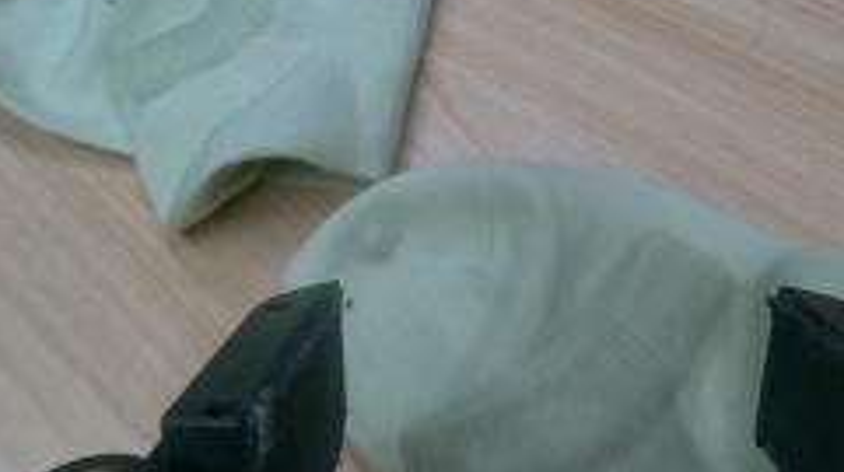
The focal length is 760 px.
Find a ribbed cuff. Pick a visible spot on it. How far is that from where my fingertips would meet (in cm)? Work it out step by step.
Where the fingertips would meet: at (538, 351), depth ~ 11.2 cm
Ribbed cuff: at (544, 424), depth ~ 11.2 cm
Ahead = object depth - fingertip depth = 11.2 - 11.2 = 0.0 cm
Right of the fingertips ~ 0.1 cm
Down from the fingertips ~ 1.1 cm
Distance = sqrt(ahead**2 + right**2 + down**2) = sqrt(0.0**2 + 0.1**2 + 1.1**2) = 1.1 cm
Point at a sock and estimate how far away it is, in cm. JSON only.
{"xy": [197, 40], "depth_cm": 17.3}
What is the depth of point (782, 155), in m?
0.158
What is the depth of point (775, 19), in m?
0.177
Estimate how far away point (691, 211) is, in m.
0.145
